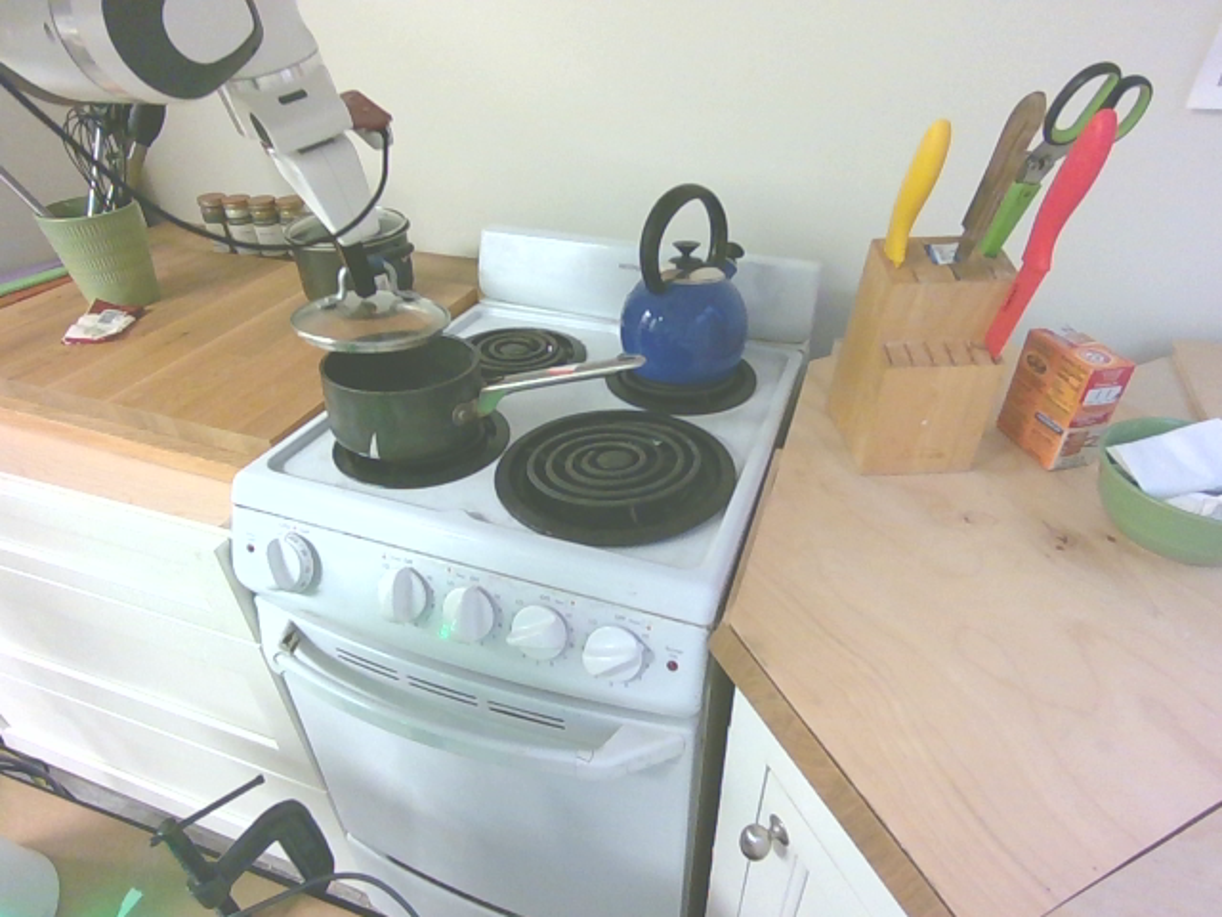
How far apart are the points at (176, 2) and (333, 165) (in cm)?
13.5
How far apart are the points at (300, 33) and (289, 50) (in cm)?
1.9
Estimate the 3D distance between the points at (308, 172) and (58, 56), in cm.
15.9
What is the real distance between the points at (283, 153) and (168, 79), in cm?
9.5
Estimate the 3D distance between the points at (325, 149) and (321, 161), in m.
0.010
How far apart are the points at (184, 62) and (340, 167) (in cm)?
12.0
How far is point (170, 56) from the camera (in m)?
0.470
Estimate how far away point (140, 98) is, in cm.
50.5
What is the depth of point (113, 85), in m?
0.489
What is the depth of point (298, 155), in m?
0.562
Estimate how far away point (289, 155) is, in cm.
56.2
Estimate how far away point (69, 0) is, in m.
0.451
